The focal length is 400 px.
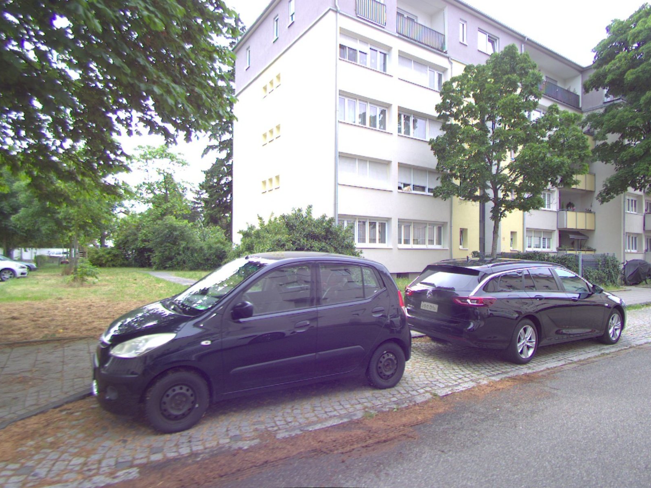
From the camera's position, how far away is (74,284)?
14.0m

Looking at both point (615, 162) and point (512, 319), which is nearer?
point (512, 319)

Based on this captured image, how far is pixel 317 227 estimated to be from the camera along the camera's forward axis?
1560 centimetres

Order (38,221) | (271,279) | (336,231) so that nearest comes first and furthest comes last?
1. (271,279)
2. (336,231)
3. (38,221)

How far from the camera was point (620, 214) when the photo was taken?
28.3 metres

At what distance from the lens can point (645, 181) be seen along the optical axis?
26.6 m

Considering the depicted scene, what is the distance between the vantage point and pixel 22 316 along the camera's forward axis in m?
7.01

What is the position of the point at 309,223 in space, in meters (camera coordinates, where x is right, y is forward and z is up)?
(-0.63, 15.58, 0.75)

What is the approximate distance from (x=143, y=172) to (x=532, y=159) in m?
34.6

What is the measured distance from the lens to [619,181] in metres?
25.1

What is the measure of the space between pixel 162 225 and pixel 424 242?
20840 mm

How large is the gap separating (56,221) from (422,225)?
21.0 m

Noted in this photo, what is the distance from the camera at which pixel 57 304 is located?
8.72 m

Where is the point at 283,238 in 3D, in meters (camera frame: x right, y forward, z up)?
(-1.59, 15.34, 0.22)

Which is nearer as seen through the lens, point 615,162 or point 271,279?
point 271,279

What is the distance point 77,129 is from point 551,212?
2889 cm

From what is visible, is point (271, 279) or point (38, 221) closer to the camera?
point (271, 279)

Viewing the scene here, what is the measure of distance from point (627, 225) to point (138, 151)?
137 ft

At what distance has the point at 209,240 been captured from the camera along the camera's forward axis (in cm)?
3225

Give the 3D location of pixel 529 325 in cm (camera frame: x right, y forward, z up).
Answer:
(318, 622, -121)

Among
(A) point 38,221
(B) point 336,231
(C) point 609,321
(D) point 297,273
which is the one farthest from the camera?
(A) point 38,221

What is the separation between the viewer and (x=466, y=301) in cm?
566

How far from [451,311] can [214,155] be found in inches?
1696
